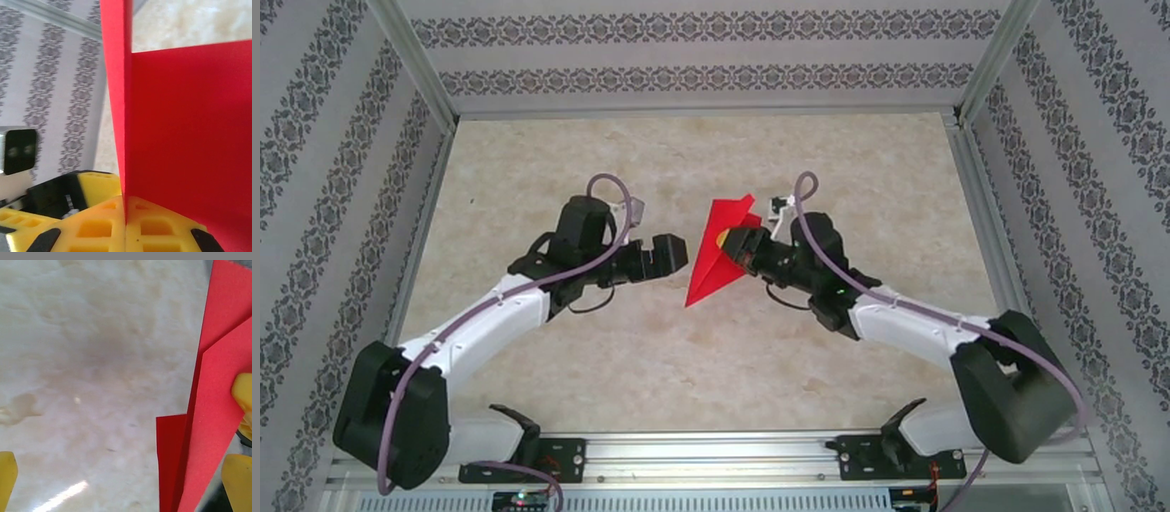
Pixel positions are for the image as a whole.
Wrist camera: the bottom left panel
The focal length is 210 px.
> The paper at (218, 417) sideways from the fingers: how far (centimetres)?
It's 5.7 cm to the right.
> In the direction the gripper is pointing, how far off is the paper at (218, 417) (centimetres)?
3.0 cm more.
